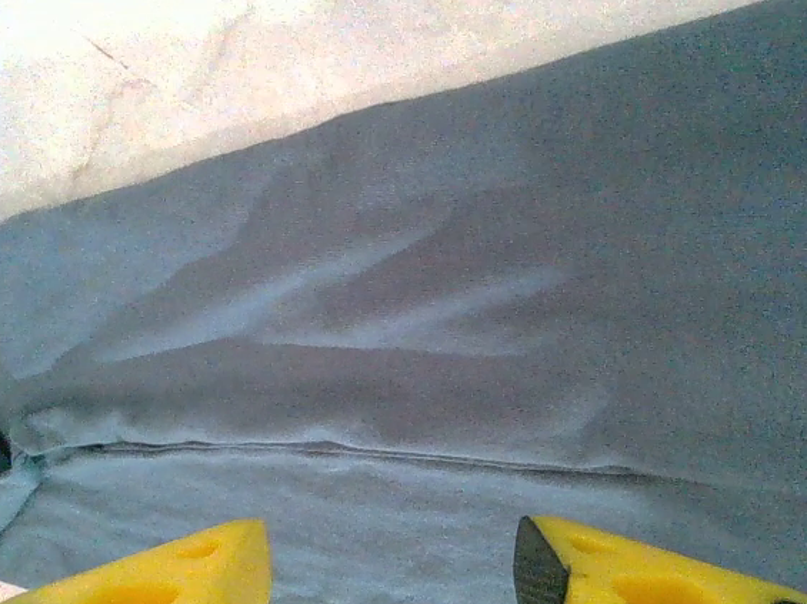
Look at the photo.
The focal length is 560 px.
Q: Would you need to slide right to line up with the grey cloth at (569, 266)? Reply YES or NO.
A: YES.
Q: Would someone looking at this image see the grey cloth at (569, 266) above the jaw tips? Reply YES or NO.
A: YES.
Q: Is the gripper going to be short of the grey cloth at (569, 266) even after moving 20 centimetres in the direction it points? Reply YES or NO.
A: NO.
